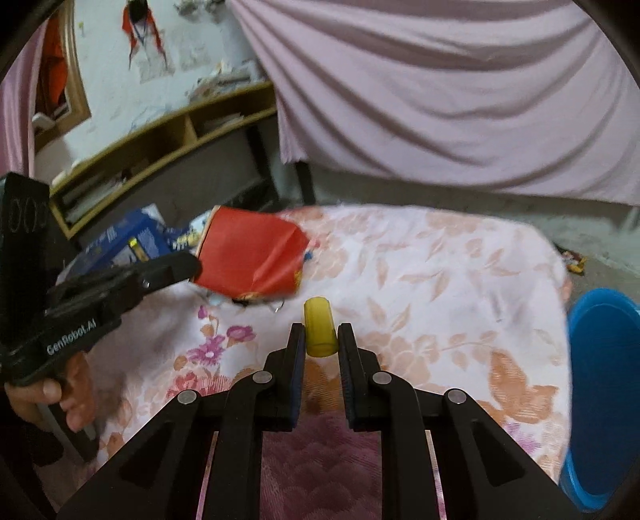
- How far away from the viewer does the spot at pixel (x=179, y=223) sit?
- 1.059 m
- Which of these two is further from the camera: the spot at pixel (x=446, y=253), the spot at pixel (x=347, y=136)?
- the spot at pixel (x=347, y=136)
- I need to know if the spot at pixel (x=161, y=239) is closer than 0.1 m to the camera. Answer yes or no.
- no
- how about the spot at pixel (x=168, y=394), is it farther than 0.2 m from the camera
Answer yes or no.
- no
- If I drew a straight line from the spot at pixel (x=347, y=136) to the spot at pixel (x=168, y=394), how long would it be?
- 0.975 m
